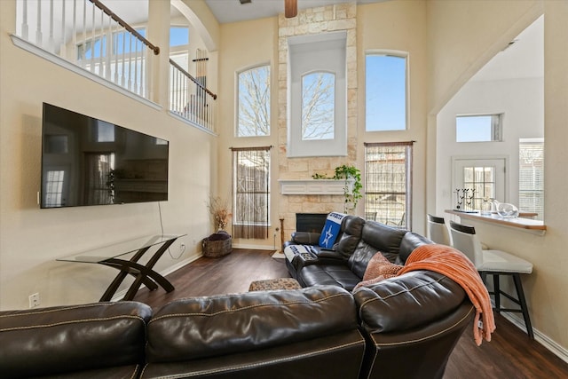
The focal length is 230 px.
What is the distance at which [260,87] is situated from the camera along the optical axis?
546 centimetres

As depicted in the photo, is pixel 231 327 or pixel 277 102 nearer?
pixel 231 327

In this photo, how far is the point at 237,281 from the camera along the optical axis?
336 cm

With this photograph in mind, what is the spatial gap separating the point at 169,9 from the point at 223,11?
1802mm

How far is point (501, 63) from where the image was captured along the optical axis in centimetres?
438

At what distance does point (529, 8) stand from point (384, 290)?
9.79 feet

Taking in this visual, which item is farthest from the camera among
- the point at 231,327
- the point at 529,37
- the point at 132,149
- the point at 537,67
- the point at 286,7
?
the point at 537,67

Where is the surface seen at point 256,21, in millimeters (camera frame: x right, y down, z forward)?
(-638, -3827, 5320)

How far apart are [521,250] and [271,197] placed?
3944mm

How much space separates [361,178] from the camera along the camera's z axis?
4.93m

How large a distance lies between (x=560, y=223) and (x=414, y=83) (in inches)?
151

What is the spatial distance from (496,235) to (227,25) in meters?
6.39

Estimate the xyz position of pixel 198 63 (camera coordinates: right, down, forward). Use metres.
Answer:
(-2.15, -3.17, 5.86)

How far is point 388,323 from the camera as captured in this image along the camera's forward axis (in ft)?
2.64

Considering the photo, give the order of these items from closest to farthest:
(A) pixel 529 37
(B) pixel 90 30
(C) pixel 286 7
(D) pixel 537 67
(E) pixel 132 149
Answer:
(C) pixel 286 7
(E) pixel 132 149
(A) pixel 529 37
(D) pixel 537 67
(B) pixel 90 30

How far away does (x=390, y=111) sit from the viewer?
4957 millimetres

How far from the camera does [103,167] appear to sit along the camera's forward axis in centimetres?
242

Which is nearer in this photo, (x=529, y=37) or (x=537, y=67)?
(x=529, y=37)

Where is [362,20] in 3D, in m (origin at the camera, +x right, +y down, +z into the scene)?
(1.66, -3.55, 4.91)

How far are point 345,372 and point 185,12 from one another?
19.1ft

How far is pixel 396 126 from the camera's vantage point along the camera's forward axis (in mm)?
4891

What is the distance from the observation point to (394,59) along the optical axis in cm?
500
